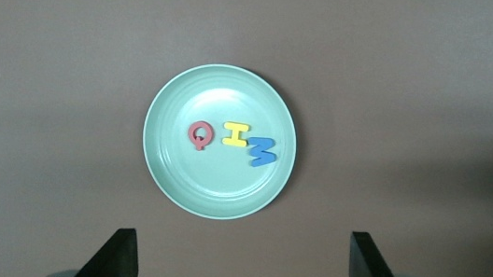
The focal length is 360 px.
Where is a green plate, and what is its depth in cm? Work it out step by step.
Position in the image: (219, 179)
Opposite edges: (219, 64), (219, 218)
Size in the image = 218 - 64 = 154 px
True size: about 19.9 cm
Distance from the camera = focal length * true size / size in the image = 360 * 19.9 / 154 = 46.5 cm
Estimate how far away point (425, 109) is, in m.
0.450
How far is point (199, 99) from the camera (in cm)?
47.8
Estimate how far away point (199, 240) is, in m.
0.503
